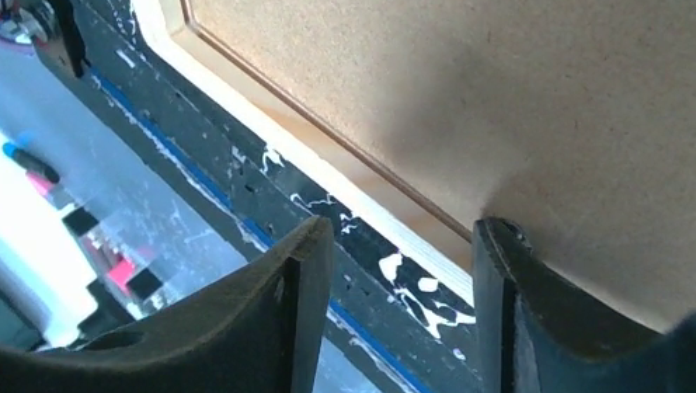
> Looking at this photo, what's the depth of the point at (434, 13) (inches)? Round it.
4 in
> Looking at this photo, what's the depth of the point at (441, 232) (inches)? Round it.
6 in
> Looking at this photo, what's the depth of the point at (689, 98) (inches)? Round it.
3 in
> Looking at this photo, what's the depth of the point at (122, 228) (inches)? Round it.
25 in
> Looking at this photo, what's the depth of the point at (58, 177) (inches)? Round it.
29 in
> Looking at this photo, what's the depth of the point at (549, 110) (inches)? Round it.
4 in
